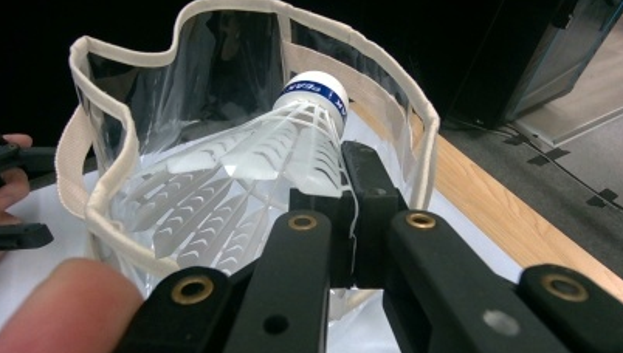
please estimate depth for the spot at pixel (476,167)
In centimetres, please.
47.3
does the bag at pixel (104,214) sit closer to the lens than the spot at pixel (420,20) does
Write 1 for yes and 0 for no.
1
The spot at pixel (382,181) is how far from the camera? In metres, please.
0.093
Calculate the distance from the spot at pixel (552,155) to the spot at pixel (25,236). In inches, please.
69.6
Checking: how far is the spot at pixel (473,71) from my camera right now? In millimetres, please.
1406
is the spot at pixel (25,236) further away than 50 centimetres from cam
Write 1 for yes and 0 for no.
0
